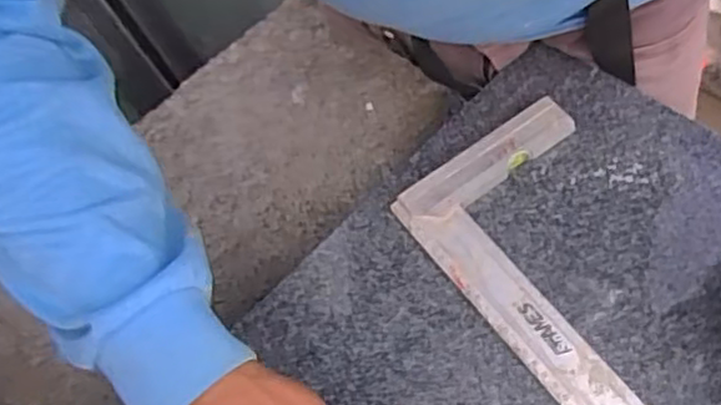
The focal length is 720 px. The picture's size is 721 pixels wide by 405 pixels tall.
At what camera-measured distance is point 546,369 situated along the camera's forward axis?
43.3 centimetres

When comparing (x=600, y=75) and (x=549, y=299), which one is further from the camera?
(x=600, y=75)

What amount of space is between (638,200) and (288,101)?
0.33 m

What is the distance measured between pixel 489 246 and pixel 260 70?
0.31m

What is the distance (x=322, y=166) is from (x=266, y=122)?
0.251 feet

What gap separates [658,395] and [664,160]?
0.18m

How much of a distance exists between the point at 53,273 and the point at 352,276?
19.7cm

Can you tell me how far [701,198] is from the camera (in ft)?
1.55

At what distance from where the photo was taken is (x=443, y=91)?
62.8 centimetres

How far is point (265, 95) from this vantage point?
68.9 centimetres

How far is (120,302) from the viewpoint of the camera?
35.2 cm

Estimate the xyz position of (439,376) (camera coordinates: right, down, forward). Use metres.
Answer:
(0.052, 0.112, 0.456)

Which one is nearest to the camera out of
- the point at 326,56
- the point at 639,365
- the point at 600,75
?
the point at 639,365

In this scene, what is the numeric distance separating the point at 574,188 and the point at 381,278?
5.97 inches

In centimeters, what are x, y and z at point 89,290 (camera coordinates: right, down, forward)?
(-11.7, 4.2, 36.3)

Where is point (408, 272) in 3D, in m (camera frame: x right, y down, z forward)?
(0.036, 0.049, 0.504)

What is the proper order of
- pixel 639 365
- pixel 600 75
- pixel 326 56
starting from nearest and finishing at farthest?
1. pixel 639 365
2. pixel 600 75
3. pixel 326 56

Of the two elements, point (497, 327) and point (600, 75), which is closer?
point (497, 327)

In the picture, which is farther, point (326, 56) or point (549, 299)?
point (326, 56)

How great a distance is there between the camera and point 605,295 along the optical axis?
0.45 m

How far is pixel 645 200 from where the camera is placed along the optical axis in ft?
1.59

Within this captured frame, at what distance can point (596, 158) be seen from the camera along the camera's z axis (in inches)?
20.21

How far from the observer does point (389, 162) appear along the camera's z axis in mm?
609
